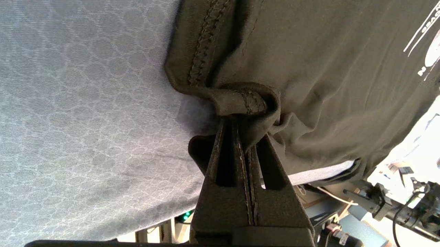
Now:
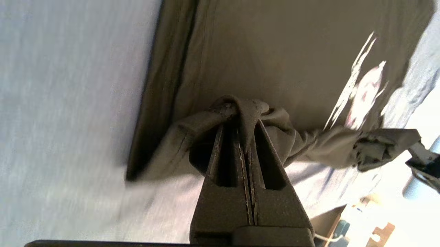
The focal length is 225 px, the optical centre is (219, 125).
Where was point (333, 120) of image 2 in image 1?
[421, 35]
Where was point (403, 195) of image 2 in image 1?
[438, 165]
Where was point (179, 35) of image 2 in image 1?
out of view
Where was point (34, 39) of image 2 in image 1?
out of view
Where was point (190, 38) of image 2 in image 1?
out of view
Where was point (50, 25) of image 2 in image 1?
out of view
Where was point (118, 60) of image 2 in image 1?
out of view
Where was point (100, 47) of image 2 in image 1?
out of view
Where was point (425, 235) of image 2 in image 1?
out of view
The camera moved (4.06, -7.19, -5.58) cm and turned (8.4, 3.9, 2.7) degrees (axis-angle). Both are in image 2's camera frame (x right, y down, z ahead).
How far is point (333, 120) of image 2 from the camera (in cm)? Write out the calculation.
Same point in image 1: (421, 35)
Lens distortion: small
Without the rotation = (421, 35) rotated by (-8.4, -3.9, -2.7) degrees = (383, 67)
Disparity in y = 67 - 120 = -53 px
Pixels from centre = 67 - 125 = -58 px
Depth = (focal length * move down - pixels from centre * move ahead) / disparity = (225 * (-7.19) - (-58) * (-5.58)) / (-53) = (-1617.75 - 323.64) / (-53) = -1941.39 / (-53) = 36.6 cm
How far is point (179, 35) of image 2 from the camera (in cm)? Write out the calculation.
Same point in image 1: out of view, so can't triangulate
Depth by eye ~ 13.1 cm
